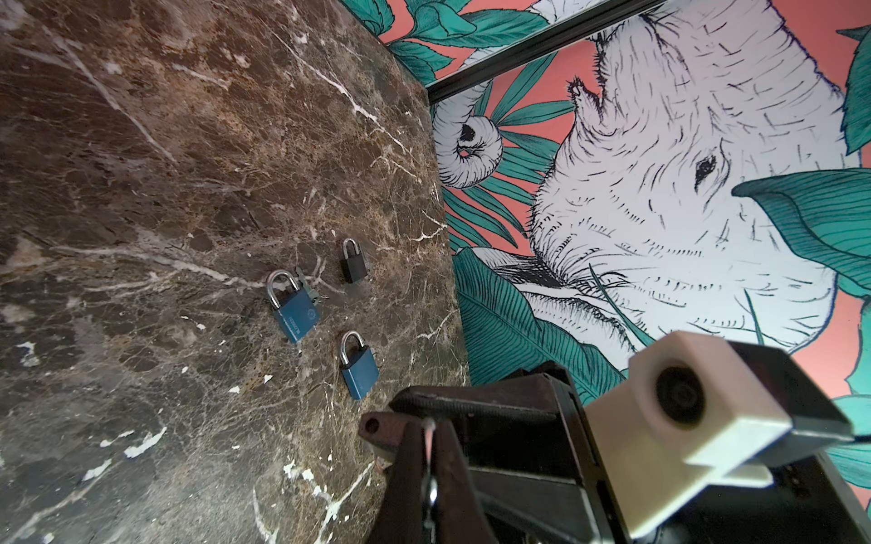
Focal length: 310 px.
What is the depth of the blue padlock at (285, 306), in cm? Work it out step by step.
Physical span ≈ 3.4 cm
Opposite edges: (274, 314), (305, 292)
Apparent span = √((305 − 274)² + (314 − 292)²) = 38 px
Distance = focal length × physical span ÷ apparent span = 310 × 3.4 ÷ 38 = 27.7 cm
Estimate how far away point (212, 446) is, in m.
0.225
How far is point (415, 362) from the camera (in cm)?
48.6
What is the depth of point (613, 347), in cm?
61.4
